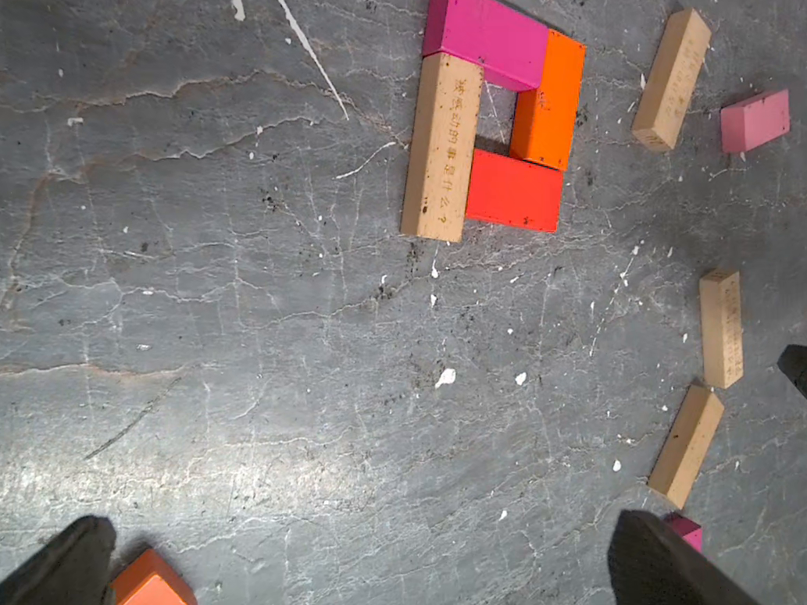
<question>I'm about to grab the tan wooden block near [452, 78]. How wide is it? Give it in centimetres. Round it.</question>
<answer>3</answer>
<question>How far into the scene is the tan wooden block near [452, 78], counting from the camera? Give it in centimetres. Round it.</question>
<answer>23</answer>
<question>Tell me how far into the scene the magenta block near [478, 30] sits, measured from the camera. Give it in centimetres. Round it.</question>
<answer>23</answer>
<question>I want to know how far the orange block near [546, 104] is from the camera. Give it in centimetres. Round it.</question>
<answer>26</answer>
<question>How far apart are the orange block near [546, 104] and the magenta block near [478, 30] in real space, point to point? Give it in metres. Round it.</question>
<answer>0.05</answer>
